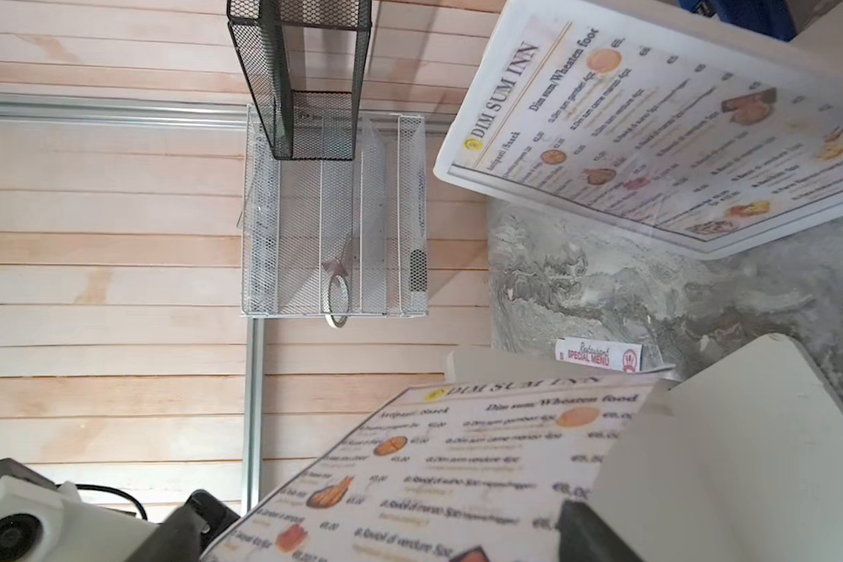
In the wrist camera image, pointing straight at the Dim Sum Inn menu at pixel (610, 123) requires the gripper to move up.
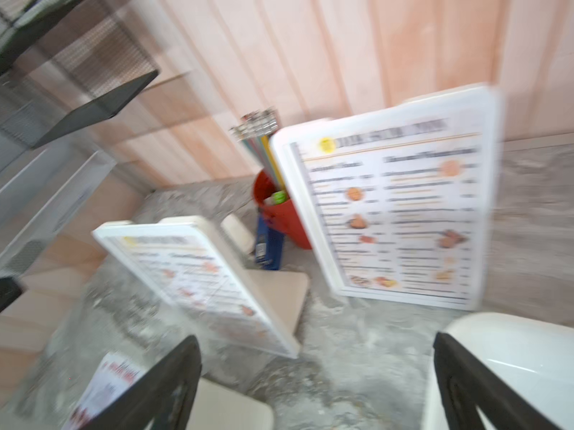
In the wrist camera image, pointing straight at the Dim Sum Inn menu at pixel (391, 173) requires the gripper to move up.
